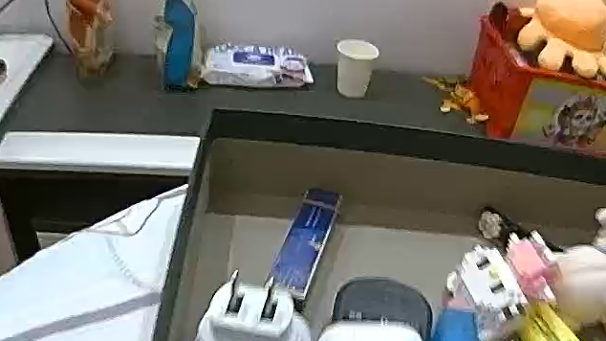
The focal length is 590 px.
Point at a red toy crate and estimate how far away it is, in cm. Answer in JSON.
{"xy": [564, 101], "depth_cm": 88.7}
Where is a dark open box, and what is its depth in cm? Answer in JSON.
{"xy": [168, 307], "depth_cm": 21.6}
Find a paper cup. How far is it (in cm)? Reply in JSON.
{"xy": [357, 64], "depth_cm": 98.0}
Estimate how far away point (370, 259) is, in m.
0.305
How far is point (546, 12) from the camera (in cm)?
86.9
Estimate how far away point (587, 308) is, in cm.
25.3
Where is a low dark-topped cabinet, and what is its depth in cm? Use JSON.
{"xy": [119, 95], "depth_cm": 98.0}
